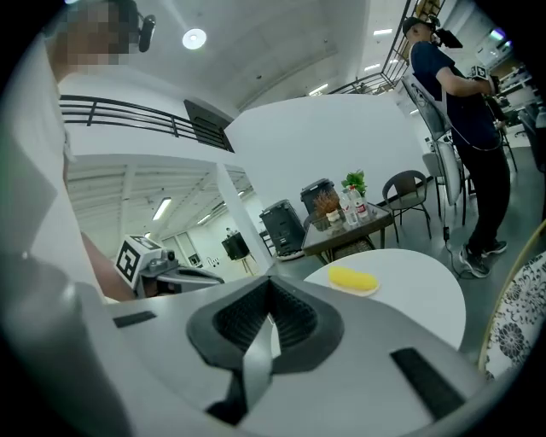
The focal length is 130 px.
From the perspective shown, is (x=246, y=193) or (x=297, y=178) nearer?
(x=297, y=178)

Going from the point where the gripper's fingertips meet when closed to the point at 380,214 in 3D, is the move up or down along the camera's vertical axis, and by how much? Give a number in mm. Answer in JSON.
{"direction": "up", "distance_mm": 60}

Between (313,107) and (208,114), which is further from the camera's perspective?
(208,114)

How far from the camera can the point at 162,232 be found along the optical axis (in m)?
4.75

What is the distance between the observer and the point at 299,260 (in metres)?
2.16

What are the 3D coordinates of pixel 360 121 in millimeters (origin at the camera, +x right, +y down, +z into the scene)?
(1832, -1954, 2005)

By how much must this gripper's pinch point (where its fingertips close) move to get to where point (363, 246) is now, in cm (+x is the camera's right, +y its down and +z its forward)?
(83.8, 22.5, 91.4)

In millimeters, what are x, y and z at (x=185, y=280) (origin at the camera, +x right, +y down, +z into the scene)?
(-136, 101, 168)

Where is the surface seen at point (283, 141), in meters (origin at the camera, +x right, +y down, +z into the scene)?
(0.264, -1.693, 2.682)

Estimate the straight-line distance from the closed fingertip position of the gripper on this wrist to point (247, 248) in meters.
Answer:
2.69

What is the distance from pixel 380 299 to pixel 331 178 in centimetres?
260.4

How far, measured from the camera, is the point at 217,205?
5.67 m

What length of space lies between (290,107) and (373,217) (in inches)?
122.35

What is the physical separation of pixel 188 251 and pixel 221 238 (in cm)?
208.0

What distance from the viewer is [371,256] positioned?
1.307ft

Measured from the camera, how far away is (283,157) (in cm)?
275.2

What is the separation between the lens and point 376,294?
0.820ft

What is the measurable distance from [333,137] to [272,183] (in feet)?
5.47

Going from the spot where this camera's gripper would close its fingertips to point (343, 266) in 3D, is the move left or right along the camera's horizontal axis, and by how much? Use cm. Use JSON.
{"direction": "right", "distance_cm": 28.3}

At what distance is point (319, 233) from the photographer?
0.98 m

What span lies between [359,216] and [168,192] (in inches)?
148.82

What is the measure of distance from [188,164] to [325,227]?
2398mm

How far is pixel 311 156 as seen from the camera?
8.275 ft

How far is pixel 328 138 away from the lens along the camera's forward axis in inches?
91.40

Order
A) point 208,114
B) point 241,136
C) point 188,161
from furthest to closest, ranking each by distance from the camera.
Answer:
point 208,114 > point 241,136 > point 188,161

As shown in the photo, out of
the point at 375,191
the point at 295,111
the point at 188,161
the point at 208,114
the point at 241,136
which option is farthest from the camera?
the point at 208,114
